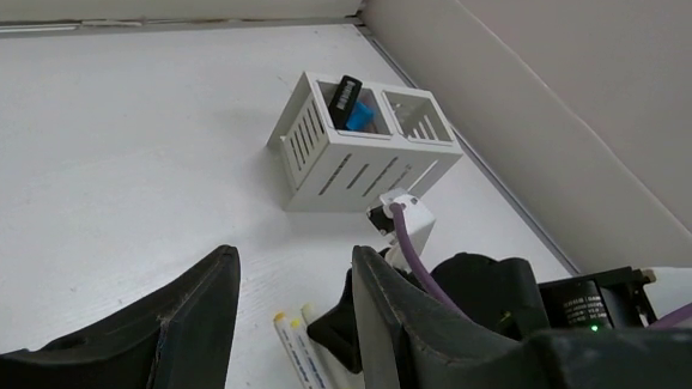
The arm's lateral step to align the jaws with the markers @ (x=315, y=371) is 1 cm to the right.
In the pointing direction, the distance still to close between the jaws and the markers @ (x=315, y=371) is 8 cm.
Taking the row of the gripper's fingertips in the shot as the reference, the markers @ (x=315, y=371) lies below it.
